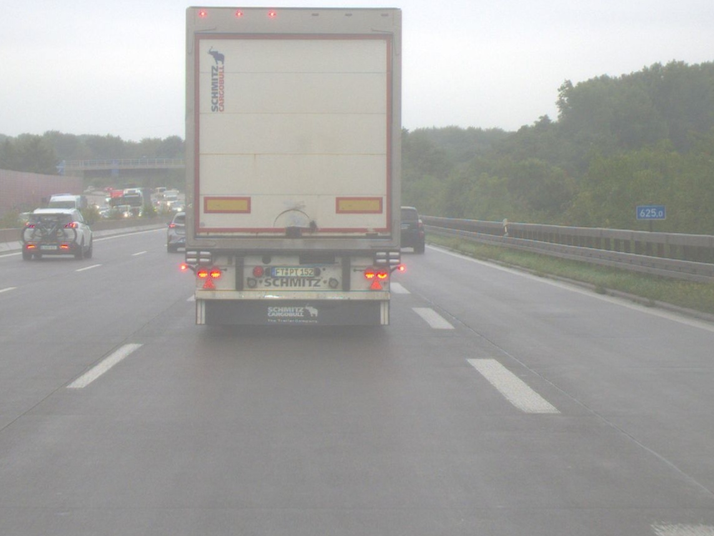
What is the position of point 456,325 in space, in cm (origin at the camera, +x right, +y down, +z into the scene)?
(131, 75, 2817)

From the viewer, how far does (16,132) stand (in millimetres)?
24200

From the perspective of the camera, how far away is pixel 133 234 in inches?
969

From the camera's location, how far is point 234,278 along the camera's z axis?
24713mm

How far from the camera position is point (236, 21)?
24579 mm

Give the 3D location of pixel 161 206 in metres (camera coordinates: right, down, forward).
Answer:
(-2.24, -0.70, 24.58)

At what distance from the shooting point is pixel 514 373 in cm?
2012

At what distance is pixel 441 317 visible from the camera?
100ft

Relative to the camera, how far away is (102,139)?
2432 cm

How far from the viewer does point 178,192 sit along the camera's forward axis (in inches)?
969

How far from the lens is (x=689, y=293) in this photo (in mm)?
35153
